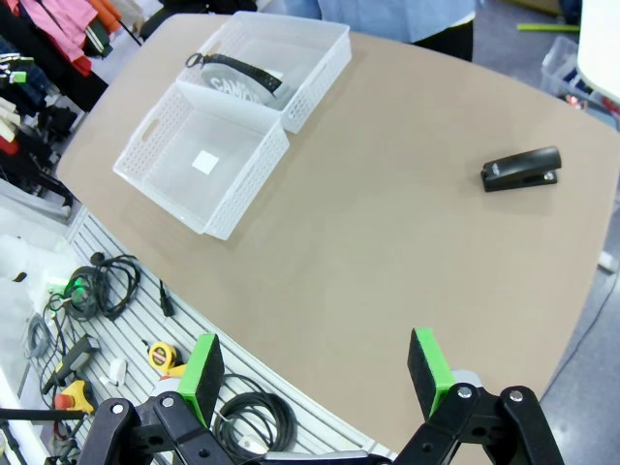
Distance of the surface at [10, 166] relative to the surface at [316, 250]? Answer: My estimate is 221.0 cm.
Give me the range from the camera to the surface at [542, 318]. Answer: 38.0 cm.
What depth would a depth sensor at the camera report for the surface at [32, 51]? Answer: The surface at [32, 51] sits about 116.0 cm away.
